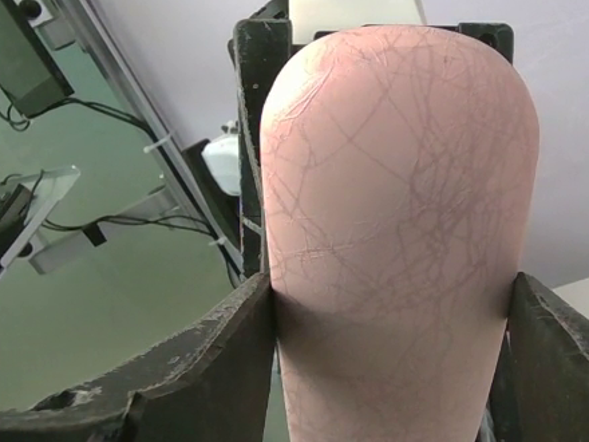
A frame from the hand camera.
in the picture how much farther away the spot at pixel x=115, y=7 is than the spot at pixel x=489, y=342
Give it in cm. Answer: Depth-wise, the spot at pixel x=115, y=7 exceeds the spot at pixel x=489, y=342 by 61.3 centimetres.
Could you estimate how much farther the spot at pixel x=233, y=236 is from the camera than the spot at pixel x=300, y=192? Give it in cm. Answer: Taking the spot at pixel x=300, y=192 as the reference, the spot at pixel x=233, y=236 is farther away by 53.2 centimetres.
Is it the spot at pixel x=194, y=15 or the spot at pixel x=317, y=276 that's farther from the camera? Answer: Between the spot at pixel x=317, y=276 and the spot at pixel x=194, y=15, the one that lies farther from the camera is the spot at pixel x=194, y=15.
Give me the range from the camera to the spot at pixel x=162, y=360. Give it in cm. Answer: Looking through the camera, the spot at pixel x=162, y=360 is about 9.5 centimetres away.
